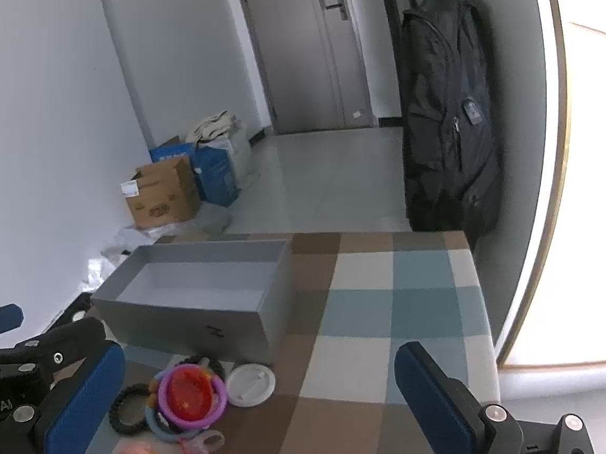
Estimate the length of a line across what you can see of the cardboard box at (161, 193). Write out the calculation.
Physical size ≈ 29.2 cm
Opposite edges: (127, 204), (195, 184)
Size in pixels = √((195 - 127)² + (204 - 184)²) = 71 px
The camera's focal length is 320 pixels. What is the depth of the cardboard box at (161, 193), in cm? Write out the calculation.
Distance from the camera = focal length × physical size / size in pixels = 320 × 29.2 / 71 = 131.6 cm
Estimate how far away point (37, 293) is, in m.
0.938
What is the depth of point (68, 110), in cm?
99.8
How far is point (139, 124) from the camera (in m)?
1.391
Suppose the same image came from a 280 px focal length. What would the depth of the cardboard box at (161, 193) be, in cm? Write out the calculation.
Distance from the camera = focal length × physical size / size in pixels = 280 × 29.2 / 71 = 115.2 cm
